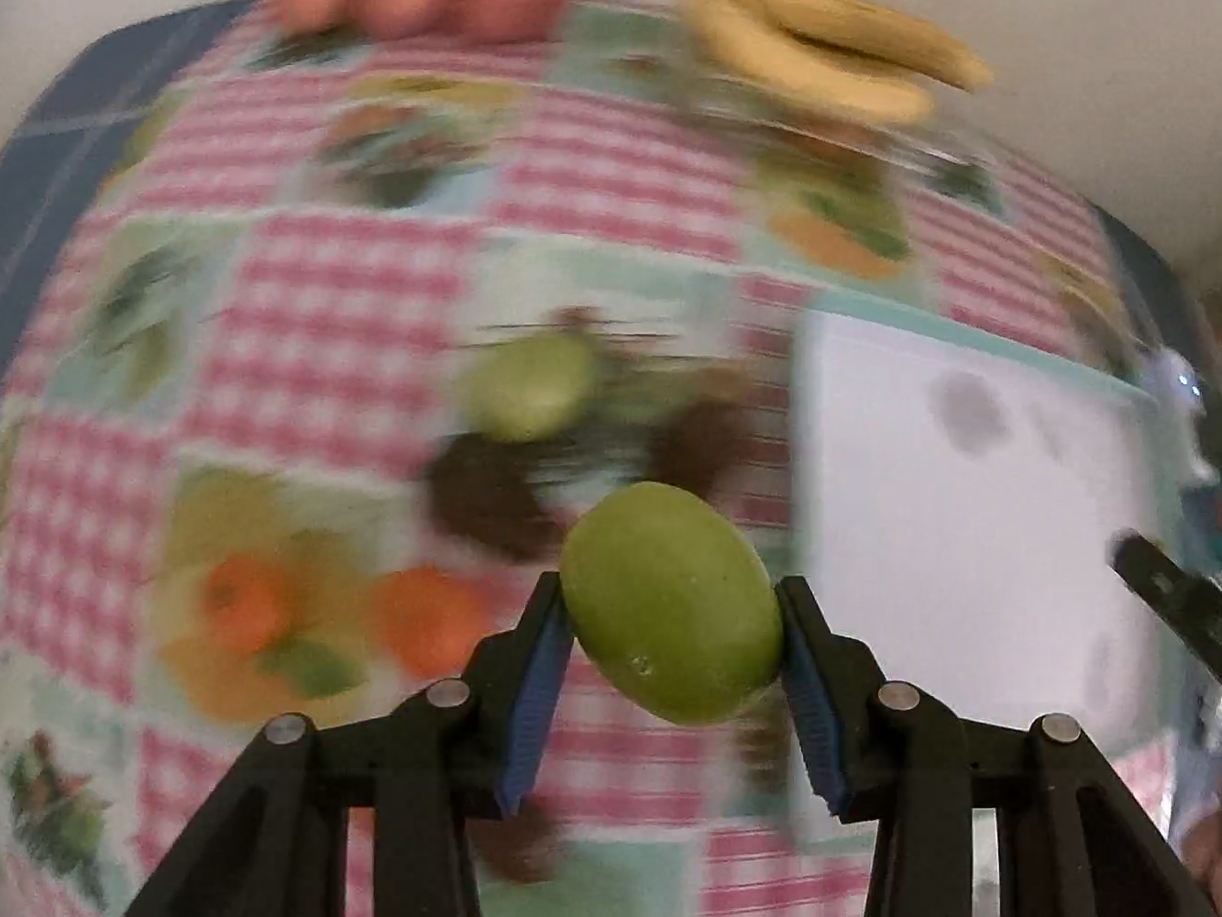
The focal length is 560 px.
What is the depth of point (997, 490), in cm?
25.8
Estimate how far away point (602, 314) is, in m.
0.24
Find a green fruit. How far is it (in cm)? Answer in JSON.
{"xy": [668, 594], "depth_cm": 9.4}
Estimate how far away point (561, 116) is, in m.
0.28
